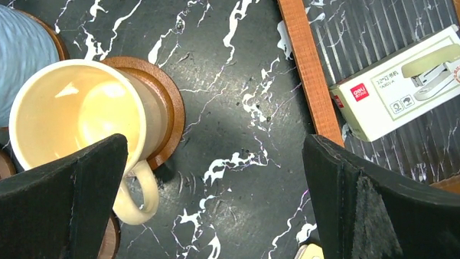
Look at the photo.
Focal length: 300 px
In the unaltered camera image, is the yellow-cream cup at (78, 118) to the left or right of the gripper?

left

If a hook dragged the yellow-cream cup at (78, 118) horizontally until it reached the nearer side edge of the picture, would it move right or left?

left

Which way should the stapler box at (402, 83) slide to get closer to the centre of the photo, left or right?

left

